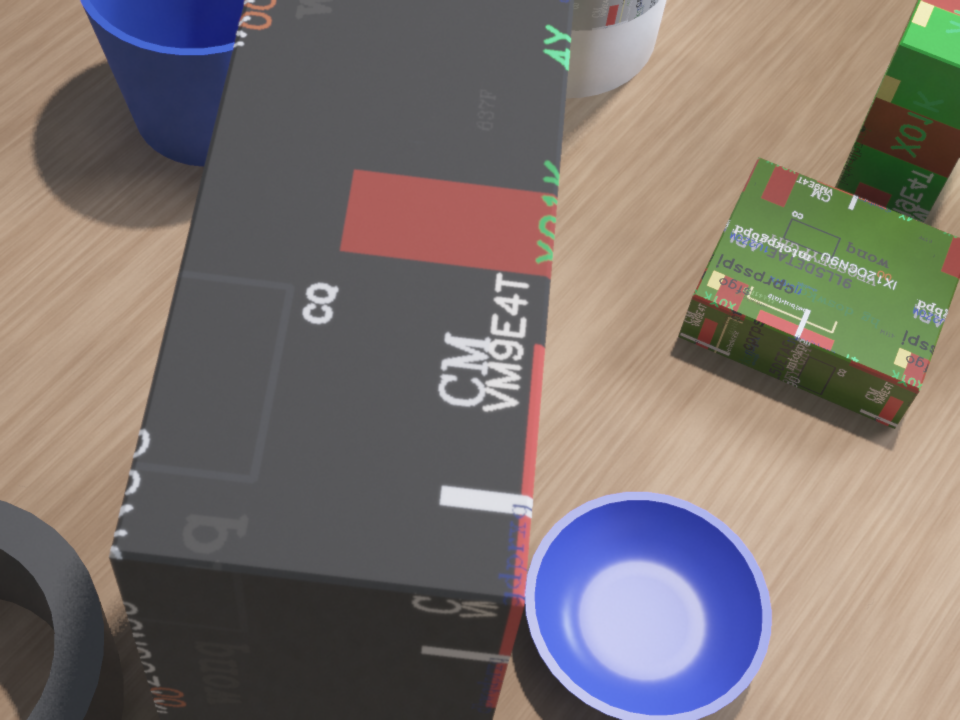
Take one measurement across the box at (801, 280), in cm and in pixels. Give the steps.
True span: about 8.6 cm
Edges: (717, 245), (938, 338)
Span in the image = sqrt((938 - 717)^2 + (338 - 245)^2) = 240 px
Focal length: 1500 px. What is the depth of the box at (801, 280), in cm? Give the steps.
Depth = focal length * true span / span in the image = 1500 * 8.6 / 240 = 53.8 cm
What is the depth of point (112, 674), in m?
0.45
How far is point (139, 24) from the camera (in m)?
0.59
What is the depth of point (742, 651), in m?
0.49
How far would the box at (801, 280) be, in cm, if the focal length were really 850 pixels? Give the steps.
Depth = focal length * true span / span in the image = 850 * 8.6 / 240 = 30.5 cm
